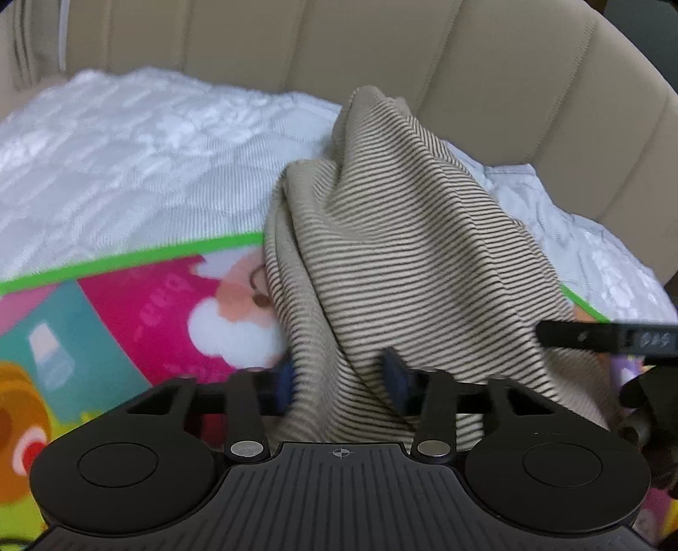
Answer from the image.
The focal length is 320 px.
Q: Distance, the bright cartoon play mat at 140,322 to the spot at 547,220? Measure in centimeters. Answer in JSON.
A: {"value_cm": 42.5}
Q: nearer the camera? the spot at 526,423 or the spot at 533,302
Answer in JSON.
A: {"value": "spot at 526,423"}
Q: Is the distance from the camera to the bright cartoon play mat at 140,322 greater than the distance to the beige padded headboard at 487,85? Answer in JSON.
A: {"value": false}
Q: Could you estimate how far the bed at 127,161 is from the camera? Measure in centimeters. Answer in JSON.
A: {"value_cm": 22.7}
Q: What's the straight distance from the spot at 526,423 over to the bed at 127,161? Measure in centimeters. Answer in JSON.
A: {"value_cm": 32.2}
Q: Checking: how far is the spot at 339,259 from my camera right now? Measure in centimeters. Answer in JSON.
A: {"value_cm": 16.2}
